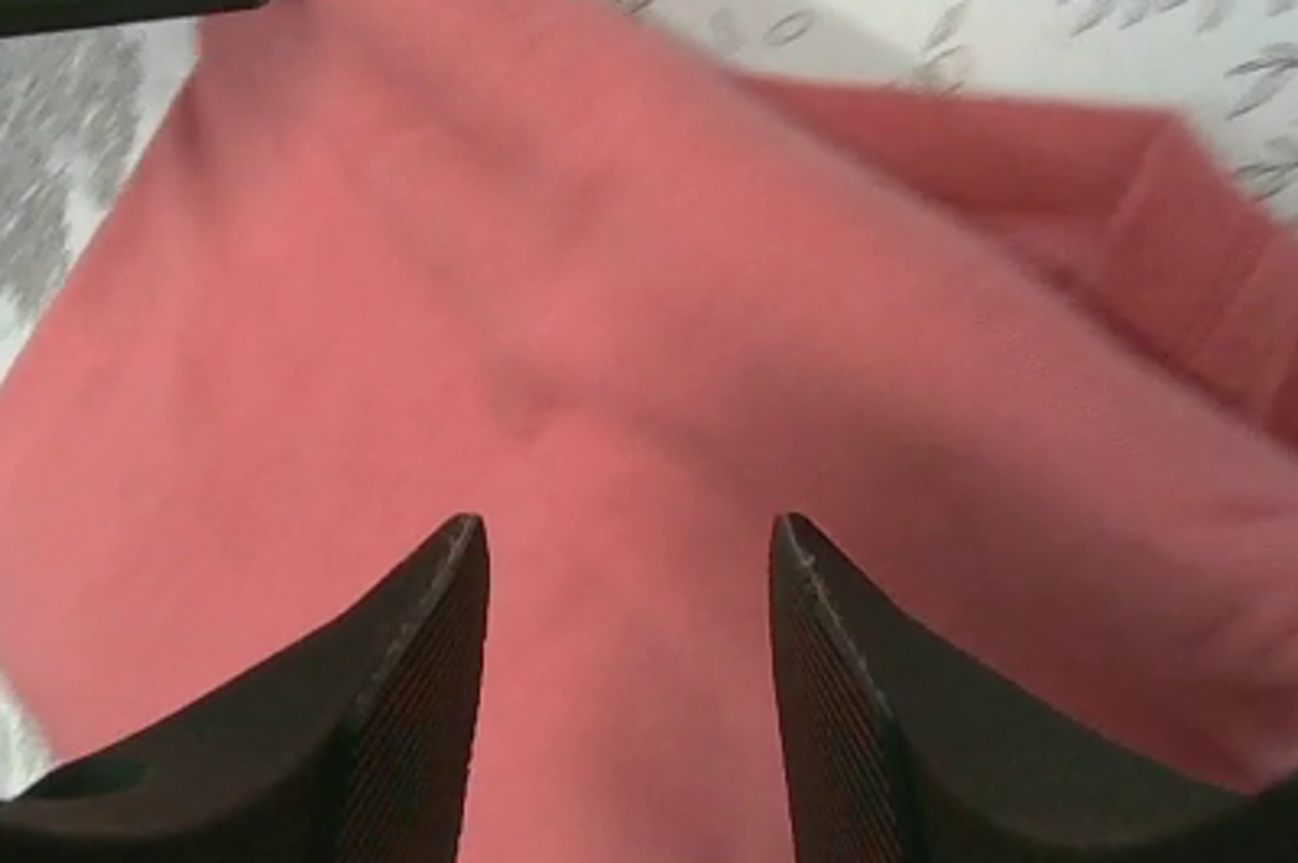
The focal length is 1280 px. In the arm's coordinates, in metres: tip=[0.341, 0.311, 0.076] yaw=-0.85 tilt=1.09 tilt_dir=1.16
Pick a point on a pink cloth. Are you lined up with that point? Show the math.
Pink cloth: at (459, 244)
Where the gripper would land if it went straight down: (761, 533)
Gap right in the picture ≈ -0.058 m
Gap up in the picture ≈ 0.044 m
Picture right, in the arm's axes = (cos(yaw), sin(yaw)) = (cos(-0.85), sin(-0.85)) = (0.660, -0.751)
Picture up, in the arm's axes = (-sin(yaw), cos(yaw)) = (0.751, 0.660)
Move = gap right × picture right + gap up × picture up = -0.058 × (0.660, -0.751) + 0.044 × (0.751, 0.660) = (-0.005, 0.073) m
Goal = tip + move = (0.341, 0.311) + (-0.005, 0.073) = (0.336, 0.384) m
Length of the move = √((-0.005)² + 0.073²) = 0.073 m
Lined up (within 0.02 m)? 0.073 ≥ 0.02, so no
